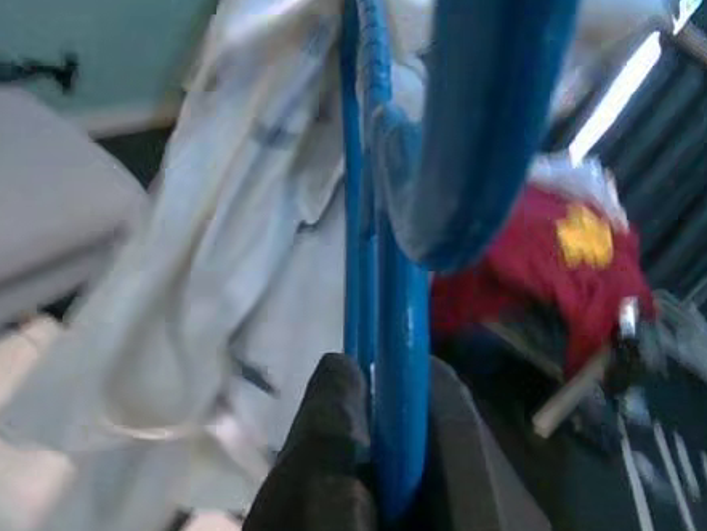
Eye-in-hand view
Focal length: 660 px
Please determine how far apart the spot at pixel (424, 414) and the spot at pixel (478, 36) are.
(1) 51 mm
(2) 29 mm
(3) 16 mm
(1) 51 mm
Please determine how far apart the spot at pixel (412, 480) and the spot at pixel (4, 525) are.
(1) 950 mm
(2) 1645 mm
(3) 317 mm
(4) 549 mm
(1) 950 mm
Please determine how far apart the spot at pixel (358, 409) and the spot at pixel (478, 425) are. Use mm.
14 mm
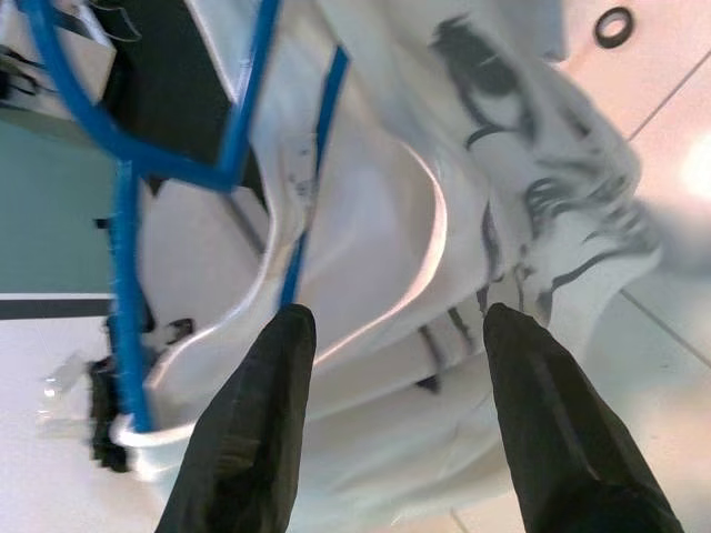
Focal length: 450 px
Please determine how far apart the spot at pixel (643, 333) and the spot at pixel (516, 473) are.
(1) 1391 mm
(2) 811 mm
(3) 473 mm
(2) 811 mm
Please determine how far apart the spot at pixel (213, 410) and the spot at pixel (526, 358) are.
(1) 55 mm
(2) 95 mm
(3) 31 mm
(1) 55 mm
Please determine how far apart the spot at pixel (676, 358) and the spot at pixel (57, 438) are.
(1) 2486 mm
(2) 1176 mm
(2) 1176 mm
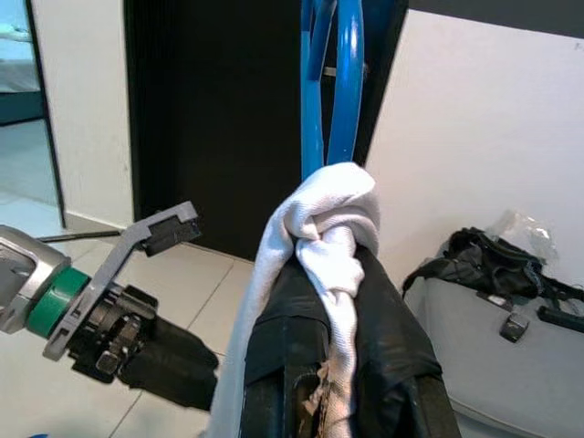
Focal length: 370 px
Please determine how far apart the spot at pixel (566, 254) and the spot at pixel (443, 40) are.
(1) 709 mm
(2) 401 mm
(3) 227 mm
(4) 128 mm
(1) 709 mm
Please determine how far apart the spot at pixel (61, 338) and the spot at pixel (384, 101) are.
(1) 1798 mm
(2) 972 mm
(2) 972 mm
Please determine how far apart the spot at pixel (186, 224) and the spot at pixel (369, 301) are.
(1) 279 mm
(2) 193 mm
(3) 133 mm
(2) 193 mm
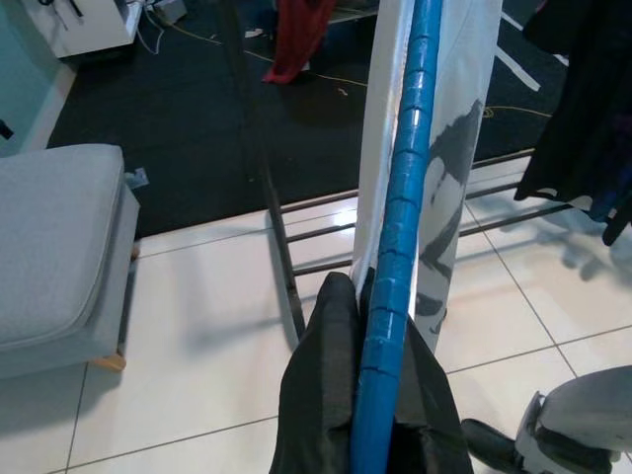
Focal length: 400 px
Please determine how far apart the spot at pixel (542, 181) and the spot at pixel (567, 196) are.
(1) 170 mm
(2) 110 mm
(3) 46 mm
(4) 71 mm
(4) 71 mm
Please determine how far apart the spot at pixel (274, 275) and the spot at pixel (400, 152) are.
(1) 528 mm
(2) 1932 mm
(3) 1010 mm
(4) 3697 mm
(3) 1010 mm
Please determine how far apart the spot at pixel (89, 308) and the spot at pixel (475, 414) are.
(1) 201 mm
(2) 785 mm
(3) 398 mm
(2) 785 mm
